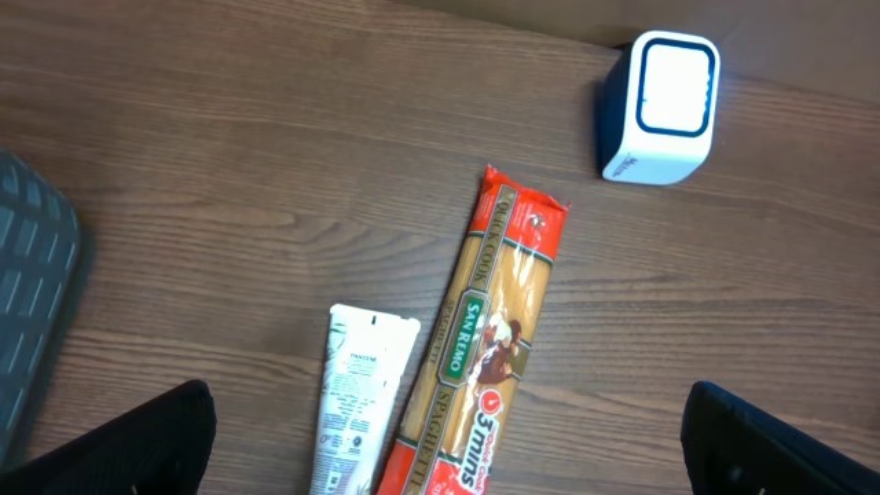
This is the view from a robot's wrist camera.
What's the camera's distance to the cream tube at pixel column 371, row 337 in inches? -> 14.5
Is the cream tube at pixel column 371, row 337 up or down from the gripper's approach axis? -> down
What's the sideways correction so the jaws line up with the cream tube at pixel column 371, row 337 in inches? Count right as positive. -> -2.3
